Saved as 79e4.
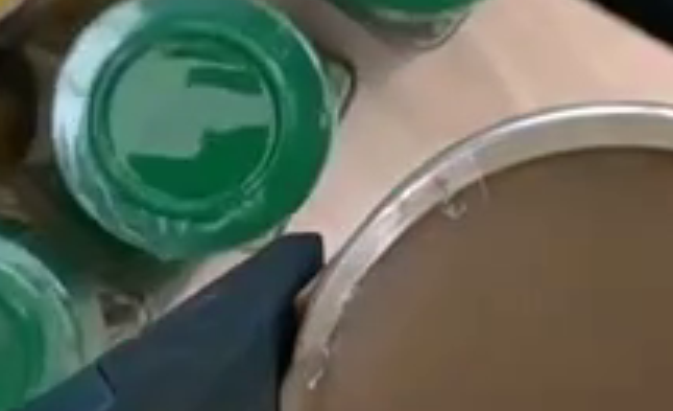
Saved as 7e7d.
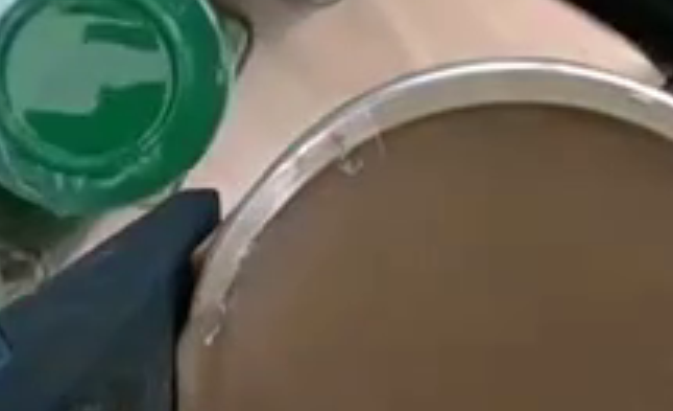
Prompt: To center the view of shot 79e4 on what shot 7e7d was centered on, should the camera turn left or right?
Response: right

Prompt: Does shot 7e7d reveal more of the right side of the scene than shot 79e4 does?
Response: yes

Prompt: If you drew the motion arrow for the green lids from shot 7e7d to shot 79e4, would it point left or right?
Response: right

